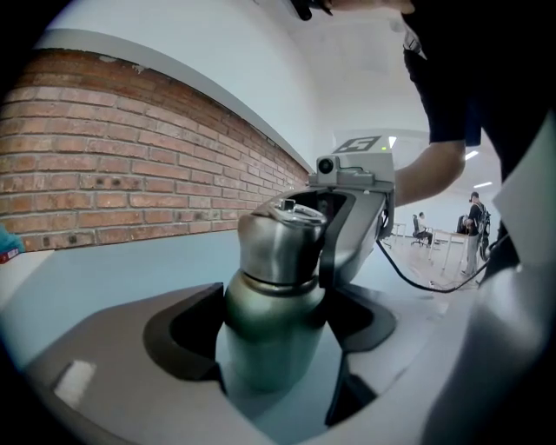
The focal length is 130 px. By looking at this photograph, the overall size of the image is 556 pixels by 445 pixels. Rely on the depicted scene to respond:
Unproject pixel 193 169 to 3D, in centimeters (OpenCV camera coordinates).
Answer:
(-36.4, -23.1, 50.0)

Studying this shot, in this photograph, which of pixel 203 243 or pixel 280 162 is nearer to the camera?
pixel 203 243

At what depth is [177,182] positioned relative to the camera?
45.1 cm

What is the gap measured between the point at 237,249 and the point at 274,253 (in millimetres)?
396

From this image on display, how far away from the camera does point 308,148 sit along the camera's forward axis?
1310mm

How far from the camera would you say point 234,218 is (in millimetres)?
748

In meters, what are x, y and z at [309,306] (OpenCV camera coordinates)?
(0.023, 0.058, 0.081)

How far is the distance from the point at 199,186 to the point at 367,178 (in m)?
0.623

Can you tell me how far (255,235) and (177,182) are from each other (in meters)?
0.565

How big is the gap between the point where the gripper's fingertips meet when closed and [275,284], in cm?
3.4

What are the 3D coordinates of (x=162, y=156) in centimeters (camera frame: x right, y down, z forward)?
(-43.4, -25.3, 37.5)

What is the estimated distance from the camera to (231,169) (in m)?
0.681

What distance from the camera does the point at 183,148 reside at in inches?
17.43

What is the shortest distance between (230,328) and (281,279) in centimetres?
6.3

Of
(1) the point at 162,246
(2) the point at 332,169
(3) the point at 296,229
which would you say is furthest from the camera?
(1) the point at 162,246

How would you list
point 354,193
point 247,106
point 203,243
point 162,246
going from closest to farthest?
point 354,193 < point 162,246 < point 203,243 < point 247,106

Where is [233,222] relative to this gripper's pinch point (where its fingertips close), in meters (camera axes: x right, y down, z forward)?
(-0.256, -0.050, 0.631)

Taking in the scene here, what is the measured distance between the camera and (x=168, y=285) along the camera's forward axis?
0.610 ft

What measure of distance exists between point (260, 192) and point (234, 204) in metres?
0.255

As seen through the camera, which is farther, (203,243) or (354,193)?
(203,243)

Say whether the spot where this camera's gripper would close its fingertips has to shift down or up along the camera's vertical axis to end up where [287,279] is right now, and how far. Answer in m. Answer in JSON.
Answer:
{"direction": "up", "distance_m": 0.017}

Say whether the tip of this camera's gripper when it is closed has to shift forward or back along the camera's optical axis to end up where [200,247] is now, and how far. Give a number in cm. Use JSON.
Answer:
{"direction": "forward", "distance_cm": 29.8}

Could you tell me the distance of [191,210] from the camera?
0.521 meters

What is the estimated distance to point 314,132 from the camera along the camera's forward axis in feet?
4.850

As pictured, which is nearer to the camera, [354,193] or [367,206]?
[367,206]

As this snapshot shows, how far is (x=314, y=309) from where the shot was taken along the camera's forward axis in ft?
0.271

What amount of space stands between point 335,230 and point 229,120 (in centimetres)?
83.6
